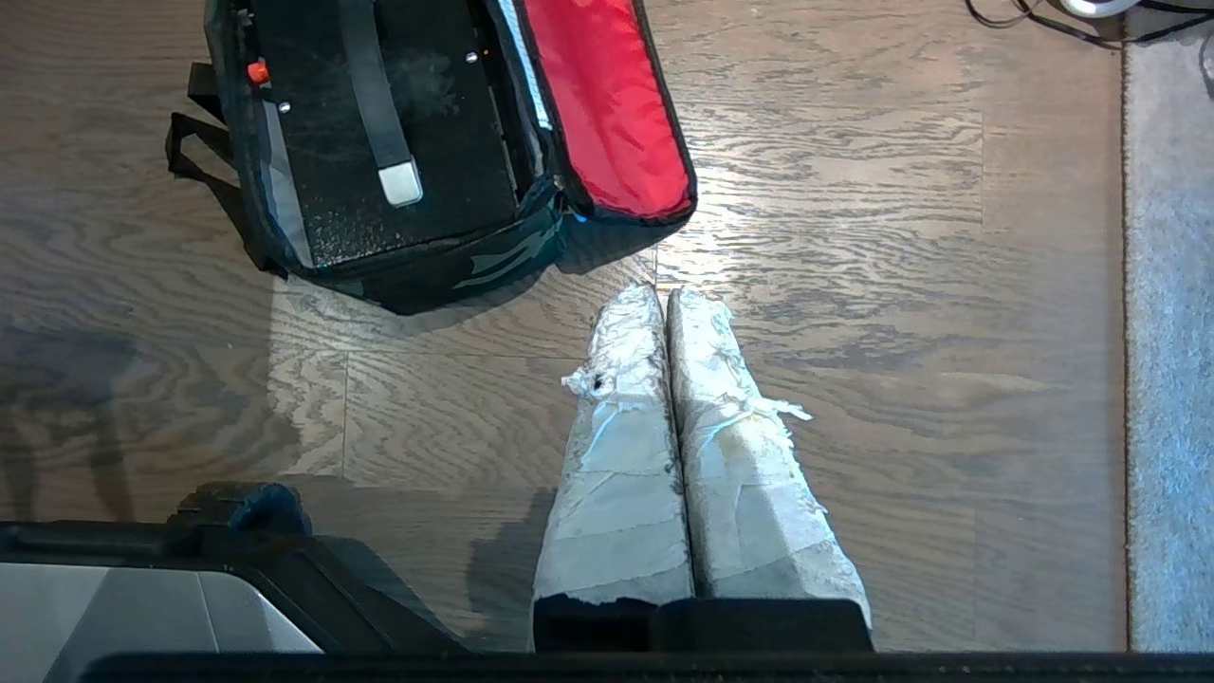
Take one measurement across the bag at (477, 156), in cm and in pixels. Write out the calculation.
Actual size ≈ 50.2 cm
Edge pixels: (167, 156), (688, 156)
Apparent size = 688 - 167 = 521 px
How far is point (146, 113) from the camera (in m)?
0.591
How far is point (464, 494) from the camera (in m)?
0.573
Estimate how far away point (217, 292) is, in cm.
58.3
